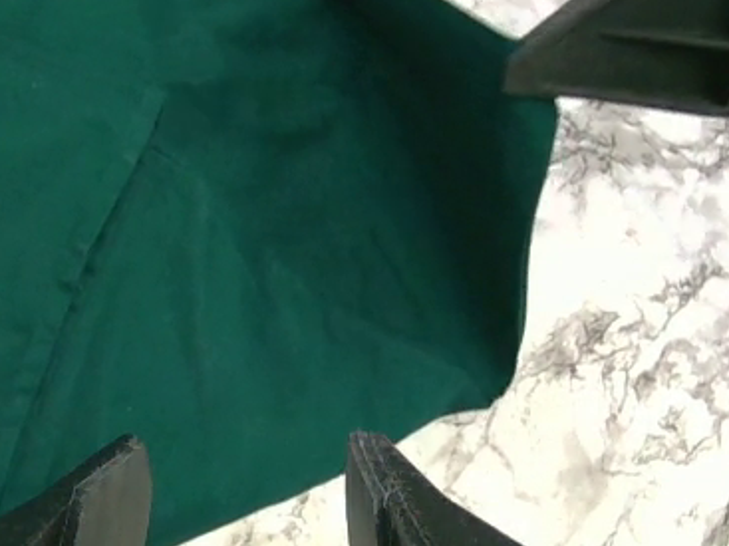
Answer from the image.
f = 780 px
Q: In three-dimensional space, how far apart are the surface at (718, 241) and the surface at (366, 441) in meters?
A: 0.591 m.
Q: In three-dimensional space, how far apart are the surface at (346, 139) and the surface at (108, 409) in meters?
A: 0.212 m.
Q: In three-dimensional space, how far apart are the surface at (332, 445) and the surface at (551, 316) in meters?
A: 0.220 m.
